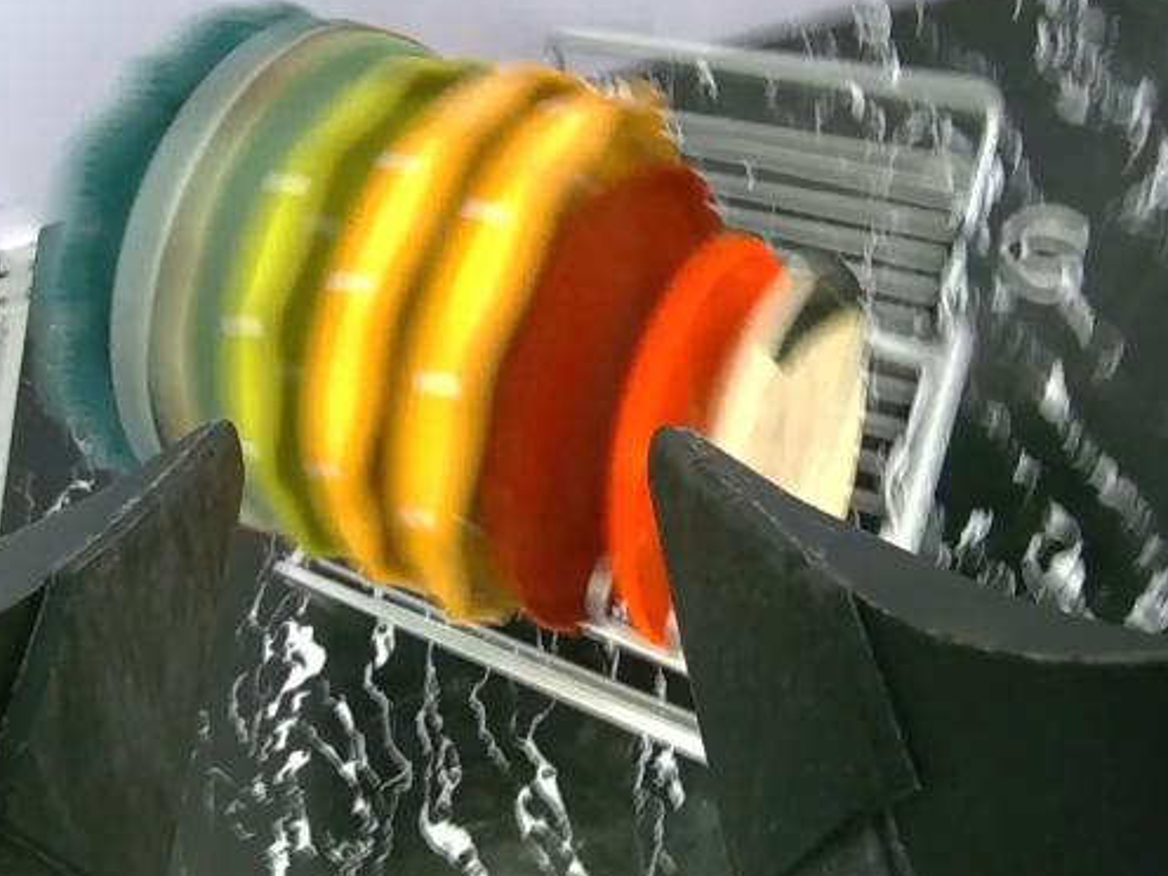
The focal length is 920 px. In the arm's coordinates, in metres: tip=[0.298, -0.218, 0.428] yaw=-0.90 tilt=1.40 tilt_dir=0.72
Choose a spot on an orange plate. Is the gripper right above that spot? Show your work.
Orange plate: at (615, 255)
Where the gripper would land: (637, 743)
Error right in the image ≈ 0.024 m (measured in the arm's xy plane; from this camera angle, the point appears left of the landing spot)
Error up in the image ≈ 0.109 m
Image right, in the arm's axes = (cos(yaw), sin(yaw)) = (cos(-0.90), sin(-0.90)) = (0.622, -0.783)
Image up, in the arm's axes = (-sin(yaw), cos(yaw)) = (0.783, 0.622)
Move = error right · image right + error up · image up = 0.024 · (0.622, -0.783) + 0.109 · (0.783, 0.622) = (0.100, 0.049) m
New position = tip + move = (0.298, -0.218) + (0.100, 0.049) = (0.398, -0.169) m
Distance to move = √(0.100² + 0.049²) = 0.111 m
Lined up (within 0.02 m)? 0.111 ≥ 0.02, so no
